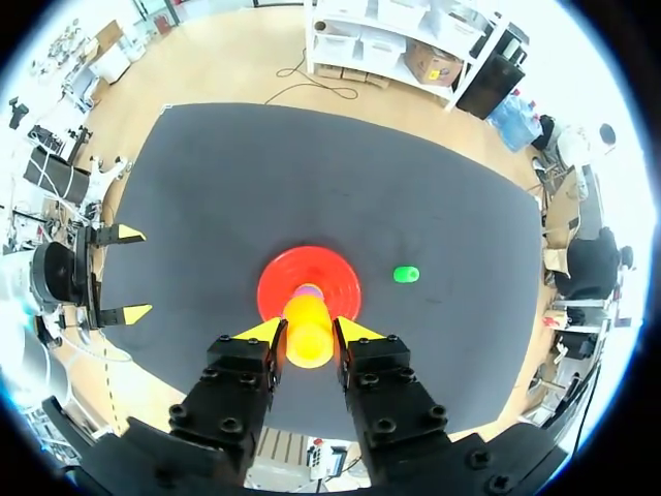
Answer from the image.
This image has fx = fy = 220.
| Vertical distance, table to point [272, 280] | 0.020 m |
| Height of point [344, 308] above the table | 0.023 m |
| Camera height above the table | 0.366 m |
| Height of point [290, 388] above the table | 0.000 m |
